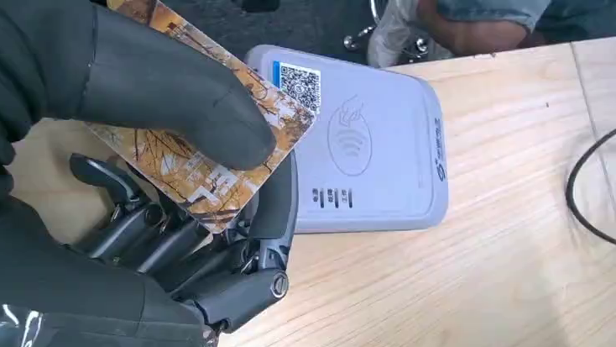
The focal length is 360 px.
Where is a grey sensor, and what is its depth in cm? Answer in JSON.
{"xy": [374, 143], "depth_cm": 18.0}
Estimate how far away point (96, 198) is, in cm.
15.1
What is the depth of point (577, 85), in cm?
32.1
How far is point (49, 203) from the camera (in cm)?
14.4
